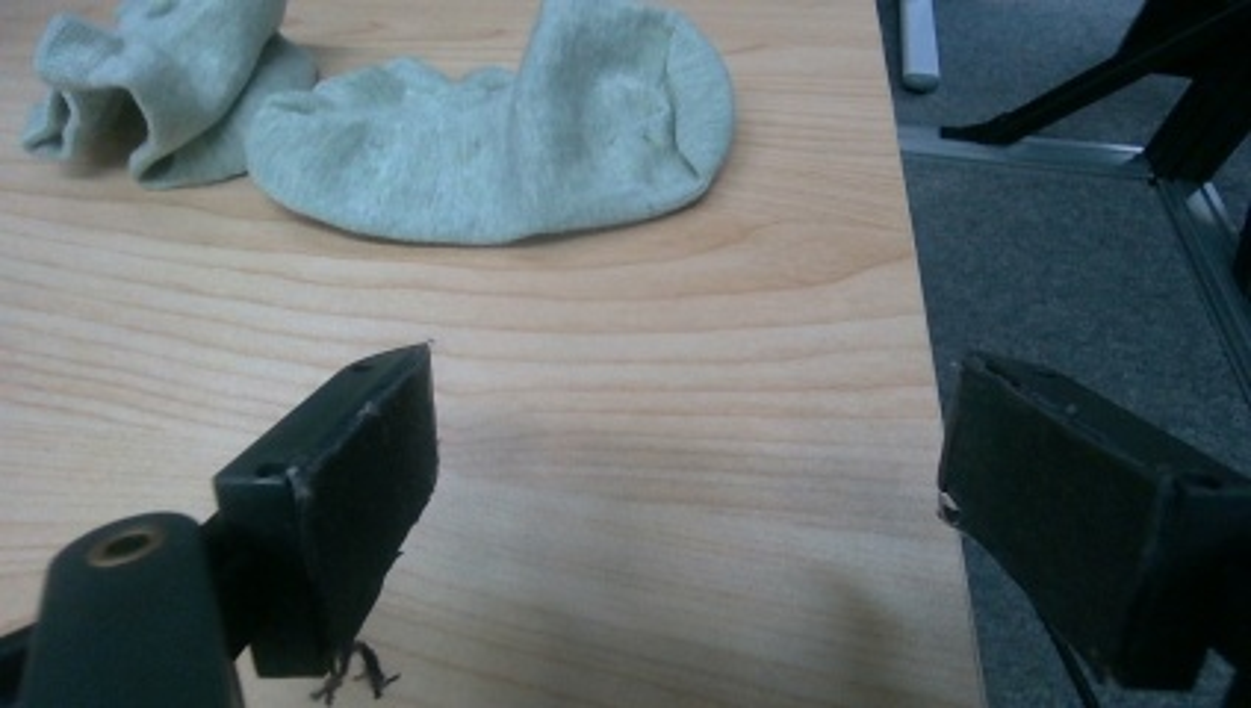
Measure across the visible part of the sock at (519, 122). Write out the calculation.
True size: about 13.7 cm
Edge pixels: (248, 166), (729, 89)
Size in the image = sqrt((729 - 248)^2 + (166 - 89)^2) = 487 px
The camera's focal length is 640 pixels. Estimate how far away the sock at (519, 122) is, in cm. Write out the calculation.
Depth = focal length * true size / size in the image = 640 * 13.7 / 487 = 18.0 cm
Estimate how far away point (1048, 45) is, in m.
1.45
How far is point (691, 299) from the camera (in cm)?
16.1
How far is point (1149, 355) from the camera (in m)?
0.92
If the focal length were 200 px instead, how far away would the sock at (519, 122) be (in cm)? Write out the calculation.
Depth = focal length * true size / size in the image = 200 * 13.7 / 487 = 5.6 cm
